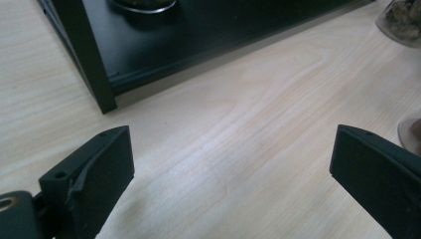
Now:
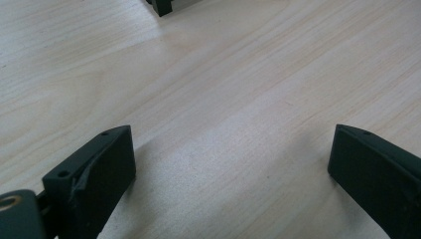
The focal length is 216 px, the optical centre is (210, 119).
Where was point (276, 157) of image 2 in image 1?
out of view
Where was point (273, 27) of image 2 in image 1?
[218, 132]
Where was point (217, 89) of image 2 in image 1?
[156, 208]
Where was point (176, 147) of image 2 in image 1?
out of view
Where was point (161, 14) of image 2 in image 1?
[104, 111]
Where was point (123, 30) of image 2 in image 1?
[59, 129]
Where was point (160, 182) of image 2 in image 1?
out of view
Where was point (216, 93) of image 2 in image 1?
[155, 213]
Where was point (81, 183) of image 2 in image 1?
on the gripper
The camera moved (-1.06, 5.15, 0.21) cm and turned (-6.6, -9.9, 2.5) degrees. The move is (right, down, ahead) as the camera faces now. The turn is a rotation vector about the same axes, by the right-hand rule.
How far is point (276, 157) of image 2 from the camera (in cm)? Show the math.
In image 1: out of view, so can't triangulate
Depth by eye ≈ 10.4 cm
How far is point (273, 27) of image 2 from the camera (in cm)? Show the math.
In image 1: (218, 132)
Lens distortion: small
Without the rotation = (218, 132) rotated by (6.6, 9.9, -2.5) degrees = (256, 106)
Parallax in y = 106 - 27 = 79 px
Pixels from centre = 106 - 119 = -13 px
Depth = (focal length × move down - pixels from centre × move ahead) / parallax = (216 × 5.15 - (-13) × 0.21) / 79 = (1112.4 - (-2.73)) / 79 = 1115.13 / 79 = 14.1 cm
